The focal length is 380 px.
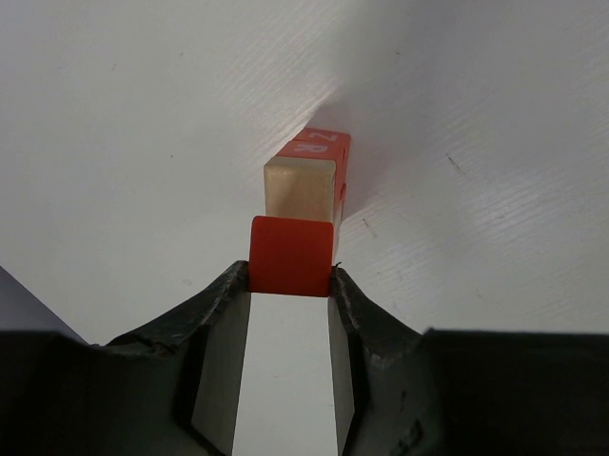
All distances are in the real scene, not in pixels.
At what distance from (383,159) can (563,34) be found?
0.103m

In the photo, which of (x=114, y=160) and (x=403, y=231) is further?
(x=114, y=160)

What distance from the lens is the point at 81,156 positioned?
10.51 inches

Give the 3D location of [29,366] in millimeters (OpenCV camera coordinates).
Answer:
(-26, 13, 35)

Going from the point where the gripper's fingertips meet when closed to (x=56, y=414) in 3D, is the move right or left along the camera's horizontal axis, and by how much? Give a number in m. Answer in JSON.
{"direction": "left", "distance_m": 0.020}

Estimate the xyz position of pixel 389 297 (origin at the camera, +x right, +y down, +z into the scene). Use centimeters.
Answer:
(6.1, 4.7, 26.7)

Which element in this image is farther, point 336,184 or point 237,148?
point 237,148

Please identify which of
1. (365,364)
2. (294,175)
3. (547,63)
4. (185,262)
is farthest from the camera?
(185,262)

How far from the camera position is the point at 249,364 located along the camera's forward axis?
1.086 ft

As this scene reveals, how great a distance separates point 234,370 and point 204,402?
36 mm

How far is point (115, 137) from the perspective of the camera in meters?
0.254

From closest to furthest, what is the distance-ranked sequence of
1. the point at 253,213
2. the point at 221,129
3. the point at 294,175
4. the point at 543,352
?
the point at 543,352 < the point at 294,175 < the point at 221,129 < the point at 253,213

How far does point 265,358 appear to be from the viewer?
0.324 meters

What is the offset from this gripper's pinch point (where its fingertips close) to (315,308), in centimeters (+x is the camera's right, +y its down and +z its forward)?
(1.4, 4.2, 13.6)

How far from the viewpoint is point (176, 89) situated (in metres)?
0.229

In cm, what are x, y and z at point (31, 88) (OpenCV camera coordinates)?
(-18.5, -9.7, 25.0)

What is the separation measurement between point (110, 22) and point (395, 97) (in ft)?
0.566

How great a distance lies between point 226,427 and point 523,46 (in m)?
0.210

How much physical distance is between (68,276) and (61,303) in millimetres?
39

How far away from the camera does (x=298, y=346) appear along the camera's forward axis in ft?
1.010

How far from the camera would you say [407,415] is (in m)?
0.047

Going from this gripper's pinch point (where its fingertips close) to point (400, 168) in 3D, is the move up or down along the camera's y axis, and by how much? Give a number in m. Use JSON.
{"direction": "up", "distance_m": 0.054}

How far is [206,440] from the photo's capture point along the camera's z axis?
0.083 metres

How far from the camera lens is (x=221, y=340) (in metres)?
0.097

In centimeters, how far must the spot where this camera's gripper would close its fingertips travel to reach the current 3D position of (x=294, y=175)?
4.1

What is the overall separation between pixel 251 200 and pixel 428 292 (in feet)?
0.449
